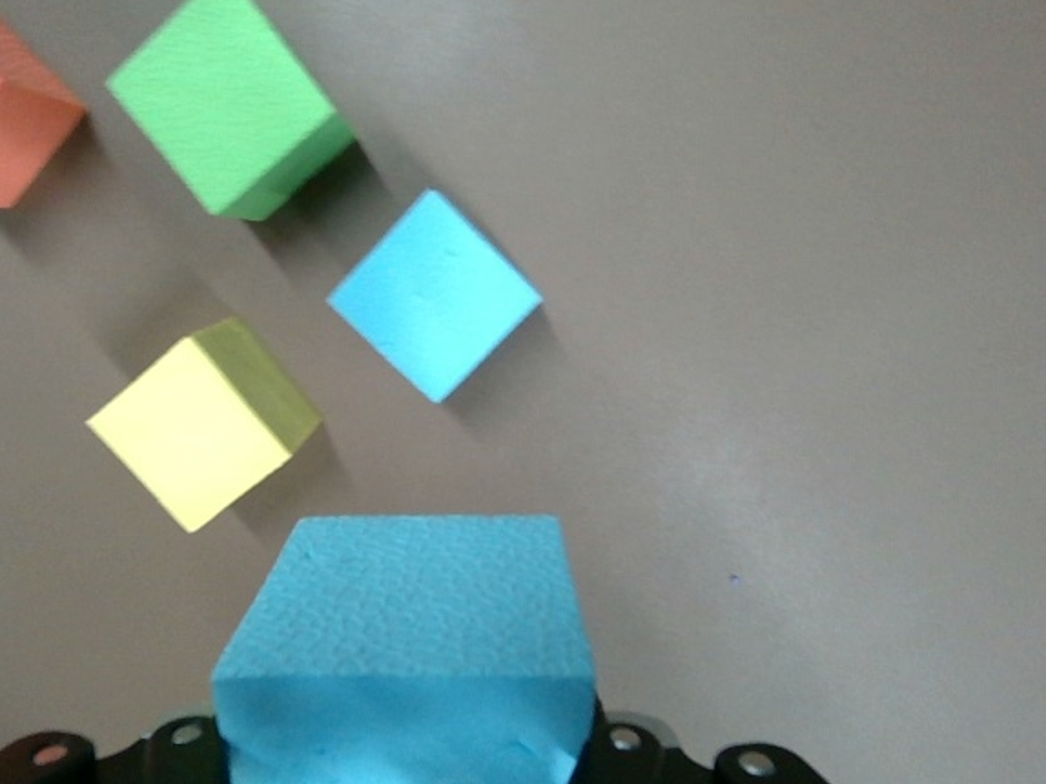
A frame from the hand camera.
Could you tell me the width of the light blue block at (436, 299) (metres)? A rough figure will do. Number only.
0.06
Ignore everything else; how wide is the yellow block at (214, 418) (metres)? A rough figure will do. Number only.
0.08
Tell me how far into the scene the yellow block at (214, 418) sits, measured from the camera. Report lengths in metres. A rough figure will do. Number only.
0.29
If I'm looking through this camera, how far away is the light blue block at (436, 299) (metres)? A rough figure will do. Number only.
0.27
